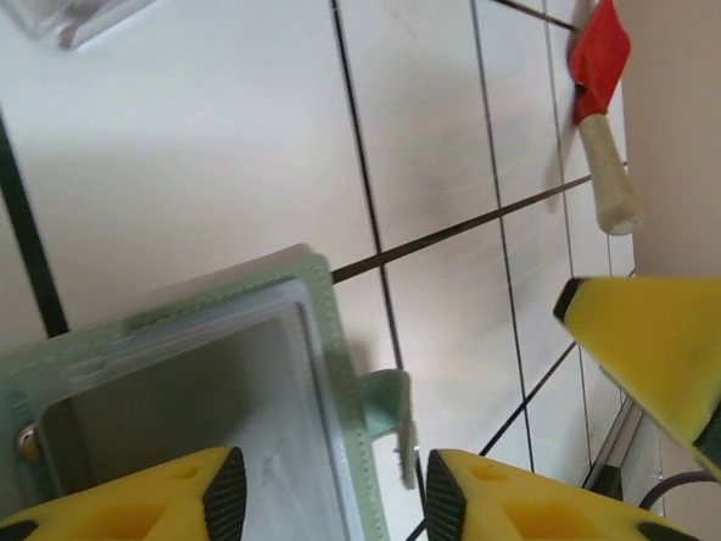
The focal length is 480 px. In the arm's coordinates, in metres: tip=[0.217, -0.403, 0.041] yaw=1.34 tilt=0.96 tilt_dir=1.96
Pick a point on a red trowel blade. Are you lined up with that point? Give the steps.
Red trowel blade: pixel (601, 54)
Spot straight below the gripper: (232, 441)
Offset right in the picture: about 0.298 m
Offset up in the picture: about 0.210 m
Picture right, in the arm's axes = (cos(yaw), sin(yaw)) = (cos(1.34), sin(1.34)) = (0.229, 0.973)
Picture up, in the arm's axes = (-sin(yaw), cos(yaw)) = (-0.973, 0.229)
Move = offset right * picture right + offset up * picture up = 0.298 * (0.229, 0.973) + 0.210 * (-0.973, 0.229) = (-0.136, 0.338) m
Goal = tip + move = (0.217, -0.403) + (-0.136, 0.338) = (0.081, -0.065) m
Distance to move = sqrt((-0.136)^2 + 0.338^2) = 0.364 m
Lined up (within 0.02 m)? 0.364 >= 0.02, so no
